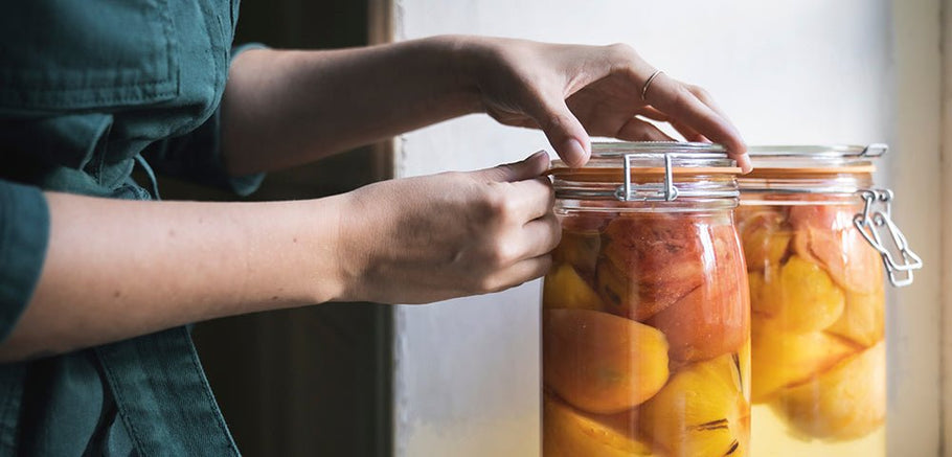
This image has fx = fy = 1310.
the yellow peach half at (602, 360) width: 7 centimeters
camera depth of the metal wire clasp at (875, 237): 80 centimeters
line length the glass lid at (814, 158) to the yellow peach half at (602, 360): 19 centimeters
